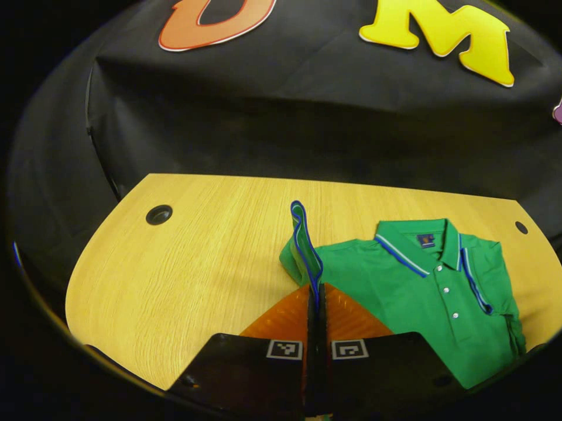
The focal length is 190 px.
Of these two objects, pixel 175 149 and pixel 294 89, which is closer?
pixel 294 89

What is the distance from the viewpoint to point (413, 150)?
0.935 feet

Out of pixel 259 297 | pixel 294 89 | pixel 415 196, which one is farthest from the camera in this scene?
pixel 415 196

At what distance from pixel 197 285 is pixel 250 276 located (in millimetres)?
71

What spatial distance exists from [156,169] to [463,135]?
0.726 meters

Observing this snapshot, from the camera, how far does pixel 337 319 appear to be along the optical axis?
0.284 ft

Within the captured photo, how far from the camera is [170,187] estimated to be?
356mm

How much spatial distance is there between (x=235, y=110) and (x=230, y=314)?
1.166 ft

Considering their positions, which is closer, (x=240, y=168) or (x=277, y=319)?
(x=277, y=319)

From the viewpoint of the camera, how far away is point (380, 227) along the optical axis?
0.258 metres

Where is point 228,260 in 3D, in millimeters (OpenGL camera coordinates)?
(-70, -72, -230)

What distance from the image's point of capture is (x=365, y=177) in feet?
1.145

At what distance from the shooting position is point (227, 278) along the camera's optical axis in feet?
0.688

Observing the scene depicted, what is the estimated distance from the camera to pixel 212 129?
321 millimetres

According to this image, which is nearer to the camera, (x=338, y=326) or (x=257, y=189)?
(x=338, y=326)

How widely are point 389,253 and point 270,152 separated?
0.288 metres

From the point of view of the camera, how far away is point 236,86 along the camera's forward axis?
0.256 metres

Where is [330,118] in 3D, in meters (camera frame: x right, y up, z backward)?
(0.079, 0.182, -0.281)

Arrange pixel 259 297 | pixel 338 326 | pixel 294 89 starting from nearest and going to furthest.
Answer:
pixel 338 326 → pixel 259 297 → pixel 294 89

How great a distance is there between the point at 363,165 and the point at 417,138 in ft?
0.437

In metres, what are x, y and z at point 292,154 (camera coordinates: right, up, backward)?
(0.019, 0.121, -0.343)

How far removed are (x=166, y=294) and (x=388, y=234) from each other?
0.331m

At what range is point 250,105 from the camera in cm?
28.3
